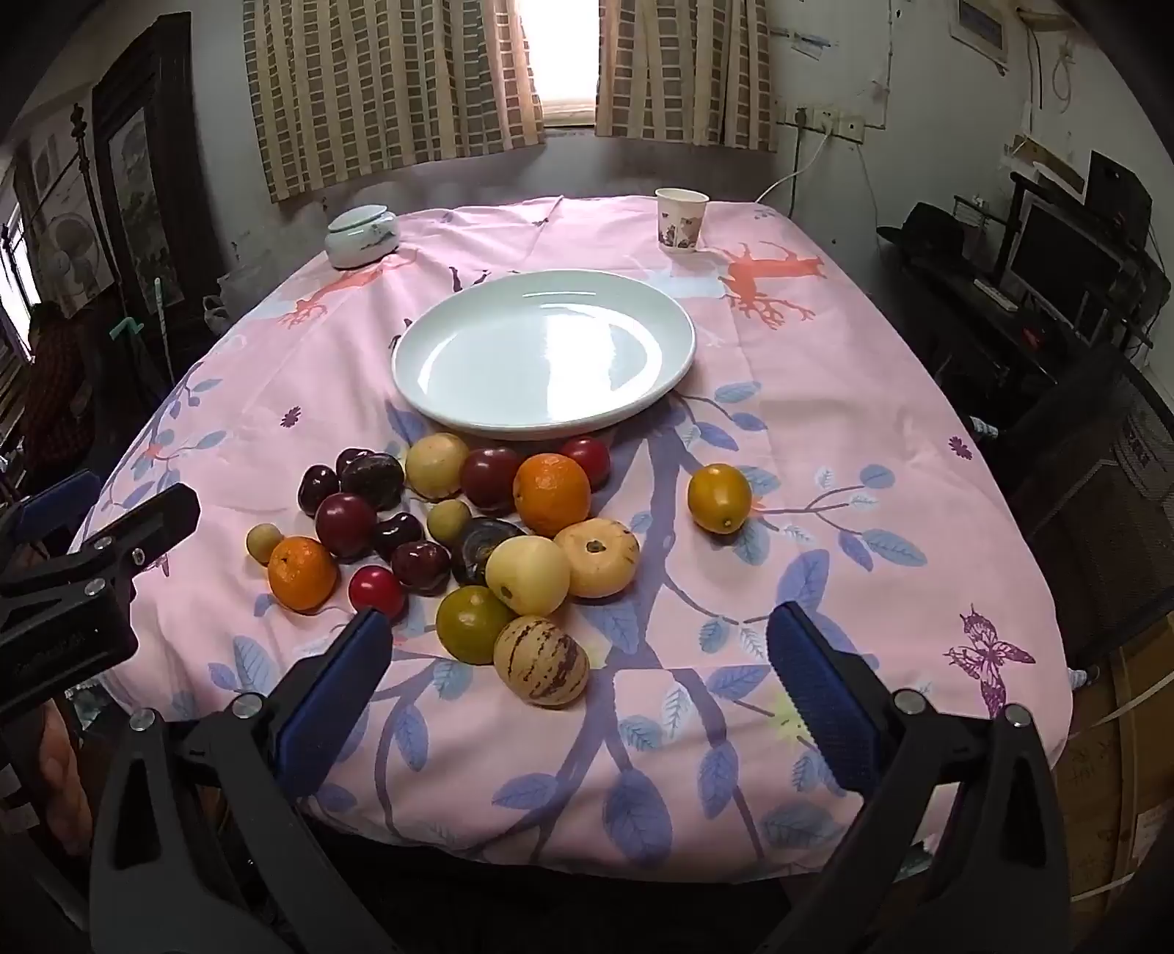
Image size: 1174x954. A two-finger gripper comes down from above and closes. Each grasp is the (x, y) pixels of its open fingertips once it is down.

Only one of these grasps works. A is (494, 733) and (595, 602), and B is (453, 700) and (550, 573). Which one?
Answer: A

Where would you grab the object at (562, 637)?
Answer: [[489, 702], [593, 623]]

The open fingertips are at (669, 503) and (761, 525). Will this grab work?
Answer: Yes

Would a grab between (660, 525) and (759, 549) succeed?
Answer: No

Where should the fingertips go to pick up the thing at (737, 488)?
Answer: [[668, 500], [764, 520]]

